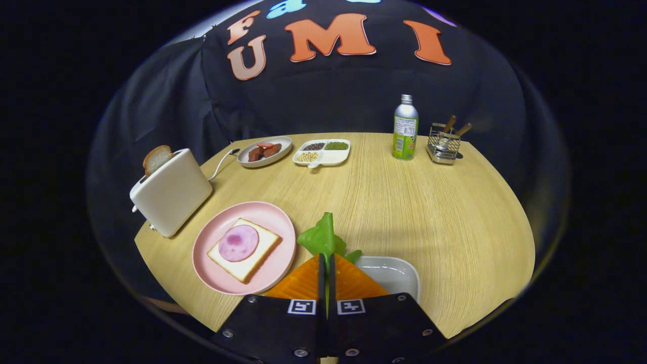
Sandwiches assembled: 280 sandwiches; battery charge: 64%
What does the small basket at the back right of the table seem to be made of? It seems to be made of metal wire.
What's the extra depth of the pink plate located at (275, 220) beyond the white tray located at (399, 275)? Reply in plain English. 0.10 m, approximately.
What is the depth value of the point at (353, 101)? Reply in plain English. 0.60 m, roughly.
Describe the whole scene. A light wooden table is set with food, including a slice of bread with a round pink topping on a plate, a divided dish and a toaster holding bread. A bottle and a small wire basket stand towards the back, and a gripper at the front holds something leafy and green. Behind the table hangs a dark cloth with large letters on it.
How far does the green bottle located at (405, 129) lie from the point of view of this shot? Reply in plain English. Around 0.34 m.
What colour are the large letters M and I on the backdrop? Orange
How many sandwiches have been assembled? 280 sandwiches have been assembled.
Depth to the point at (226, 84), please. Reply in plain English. The depth is 0.69 m.
